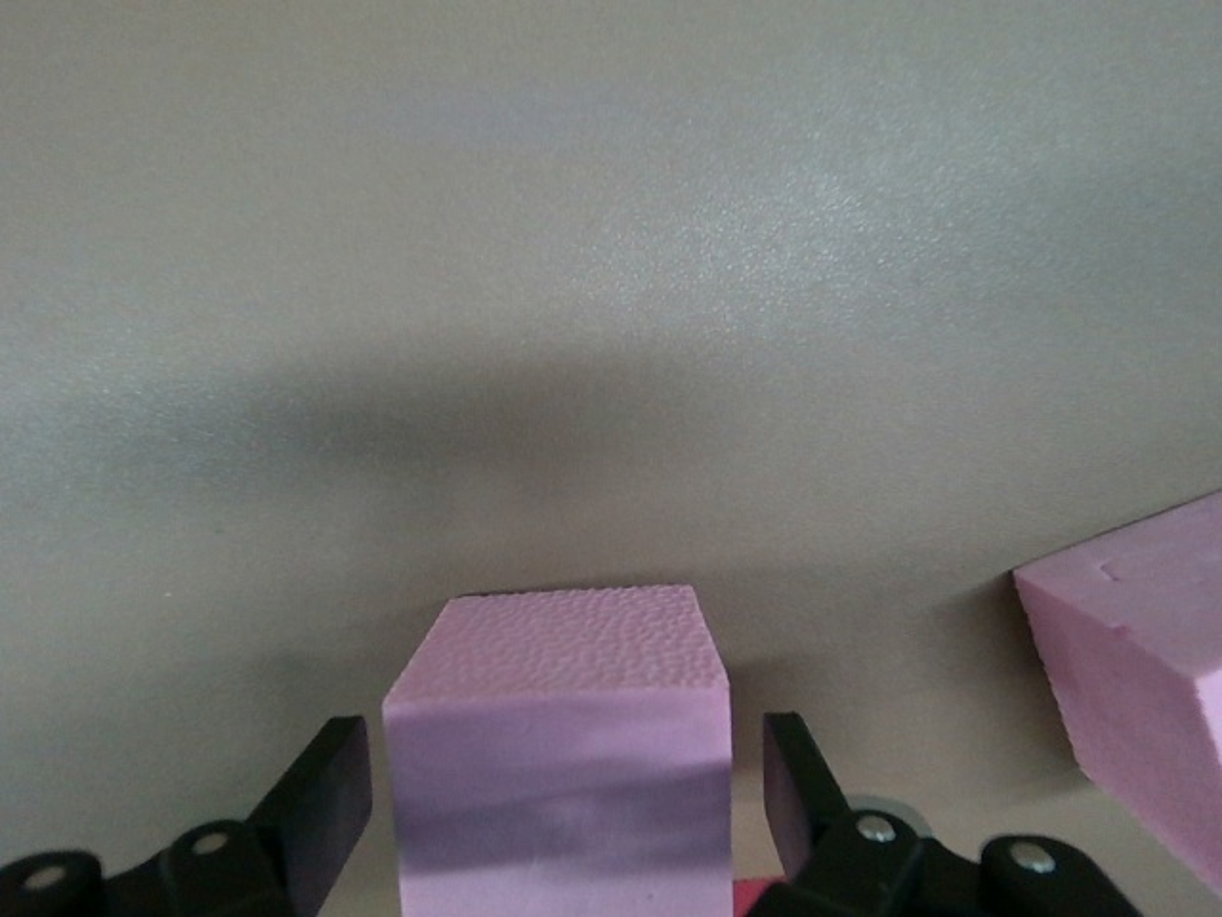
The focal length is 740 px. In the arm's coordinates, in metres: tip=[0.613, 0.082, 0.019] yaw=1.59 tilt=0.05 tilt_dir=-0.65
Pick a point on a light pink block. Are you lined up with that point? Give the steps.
Light pink block: at (560, 746)
Going straight down, the gripper lands at: (566, 730)
Offset right in the image: about 0.002 m
Offset up in the image: about 0.017 m (measured in the arm's xy plane; from this camera angle, the point appears below the landing spot)
Image right, in the arm's axes = (cos(yaw), sin(yaw)) = (cos(1.59), sin(1.59)) = (-0.019, 1.000)
Image up, in the arm's axes = (-sin(yaw), cos(yaw)) = (-1.000, -0.019)
Move = offset right * image right + offset up * image up = 0.002 * (-0.019, 1.000) + 0.017 * (-1.000, -0.019) = (-0.017, 0.002) m
Goal = tip + move = (0.613, 0.082) + (-0.017, 0.002) = (0.596, 0.084) m
Distance to move = sqrt((-0.017)^2 + 0.002^2) = 0.017 m
Lined up (within 0.02 m)? 0.017 < 0.02, so yes
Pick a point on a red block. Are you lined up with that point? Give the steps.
Red block: at (1146, 669)
Going straight down, the gripper lands at: (566, 730)
Offset right in the image: about 0.111 m
Offset up in the image: about 0.024 m
Image right, in the arm's axes = (cos(yaw), sin(yaw)) = (cos(1.59), sin(1.59)) = (-0.019, 1.000)
Image up, in the arm's axes = (-sin(yaw), cos(yaw)) = (-1.000, -0.019)
Move = offset right * image right + offset up * image up = 0.111 * (-0.019, 1.000) + 0.024 * (-1.000, -0.019) = (-0.026, 0.111) m
Goal = tip + move = (0.613, 0.082) + (-0.026, 0.111) = (0.587, 0.193) m
Distance to move = sqrt((-0.026)^2 + 0.111^2) = 0.114 m
Lined up (within 0.02 m)? 0.114 >= 0.02, so no
